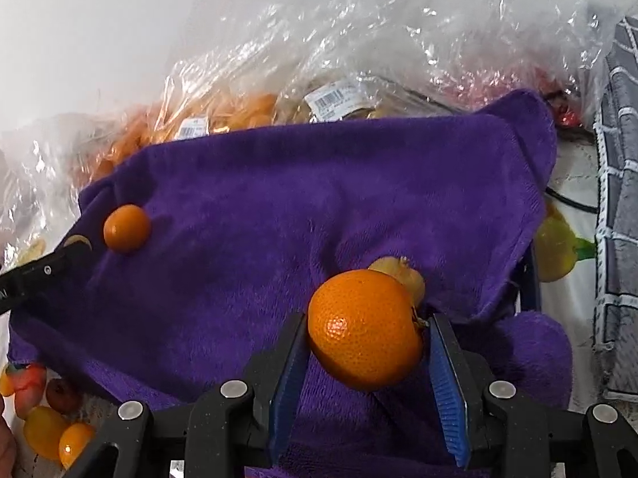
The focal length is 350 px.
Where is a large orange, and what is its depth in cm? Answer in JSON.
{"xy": [364, 330], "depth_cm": 10.2}
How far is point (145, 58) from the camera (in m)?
0.369
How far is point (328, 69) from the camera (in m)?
0.281
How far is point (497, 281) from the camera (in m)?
0.134
